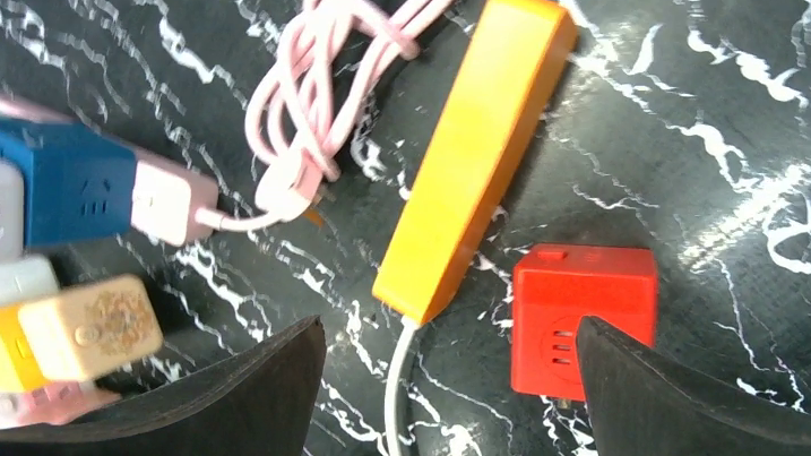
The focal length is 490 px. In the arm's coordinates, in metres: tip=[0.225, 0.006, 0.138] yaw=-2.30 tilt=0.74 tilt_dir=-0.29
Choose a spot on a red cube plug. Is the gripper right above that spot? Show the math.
Red cube plug: pixel (576, 282)
Where the gripper would land: (509, 273)
Error right in the picture ≈ 0.030 m
Error up in the picture ≈ 0.000 m
Picture right, in the arm's axes = (cos(yaw), sin(yaw)) = (cos(-2.30), sin(-2.30)) = (-0.666, -0.746)
Picture up, in the arm's axes = (-sin(yaw), cos(yaw)) = (0.746, -0.666)
Move = error right × picture right + error up × picture up = 0.030 × (-0.666, -0.746) + 0.000 × (0.746, -0.666) = (-0.020, -0.022) m
Goal = tip + move = (0.225, 0.006) + (-0.020, -0.022) = (0.205, -0.016) m
Length of the move = √((-0.020)² + (-0.022)²) = 0.030 m
Lined up (within 0.02 m)? 0.030 ≥ 0.02, so no
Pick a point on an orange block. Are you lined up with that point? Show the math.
Orange block: pixel (526, 32)
Where the gripper would land: (509, 273)
Error right in the picture ≈ 0.004 m
Error up in the picture ≈ 0.100 m
Picture right, in the arm's axes = (cos(yaw), sin(yaw)) = (cos(-2.30), sin(-2.30)) = (-0.666, -0.746)
Picture up, in the arm's axes = (-sin(yaw), cos(yaw)) = (0.746, -0.666)
Move = error right × picture right + error up × picture up = 0.004 × (-0.666, -0.746) + 0.100 × (0.746, -0.666) = (0.072, -0.070) m
Goal = tip + move = (0.225, 0.006) + (0.072, -0.070) = (0.297, -0.064) m
Length of the move = √(0.072² + (-0.070)²) = 0.100 m
Lined up (within 0.02 m)? 0.100 ≥ 0.02, so no
